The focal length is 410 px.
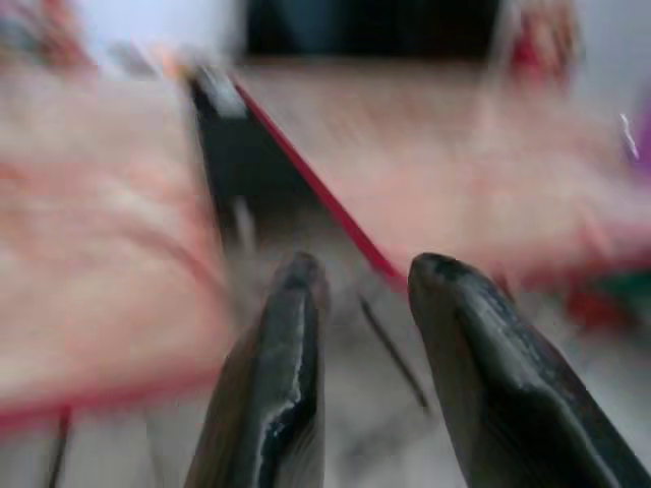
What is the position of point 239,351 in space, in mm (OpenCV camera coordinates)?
(-13, 18, 65)

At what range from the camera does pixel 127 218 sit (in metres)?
0.290

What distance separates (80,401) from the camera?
0.526 feet

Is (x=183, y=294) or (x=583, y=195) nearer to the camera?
(x=183, y=294)

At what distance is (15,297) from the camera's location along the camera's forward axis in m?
0.207

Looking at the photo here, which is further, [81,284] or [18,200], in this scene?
[18,200]

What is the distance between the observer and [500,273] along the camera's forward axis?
268 mm

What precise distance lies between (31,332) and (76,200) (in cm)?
15.2

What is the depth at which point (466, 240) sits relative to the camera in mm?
302

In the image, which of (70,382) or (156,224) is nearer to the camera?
(70,382)

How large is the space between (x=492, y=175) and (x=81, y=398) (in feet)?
1.320

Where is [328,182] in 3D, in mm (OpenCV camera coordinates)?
(3, -54, 380)

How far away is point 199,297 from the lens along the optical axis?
219 millimetres

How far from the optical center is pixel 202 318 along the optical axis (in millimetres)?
205

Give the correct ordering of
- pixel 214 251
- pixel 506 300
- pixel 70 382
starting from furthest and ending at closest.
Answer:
pixel 214 251 > pixel 70 382 > pixel 506 300

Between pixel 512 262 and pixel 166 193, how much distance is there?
26.9cm

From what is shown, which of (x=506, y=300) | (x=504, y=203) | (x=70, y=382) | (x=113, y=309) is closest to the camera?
(x=506, y=300)

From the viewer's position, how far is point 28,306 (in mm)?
201

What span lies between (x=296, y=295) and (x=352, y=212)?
257 millimetres

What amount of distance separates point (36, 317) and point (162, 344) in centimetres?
6.5

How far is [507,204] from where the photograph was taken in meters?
0.363

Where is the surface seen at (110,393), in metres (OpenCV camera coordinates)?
(-0.086, 0.061, 0.164)

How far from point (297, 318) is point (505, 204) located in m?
0.341
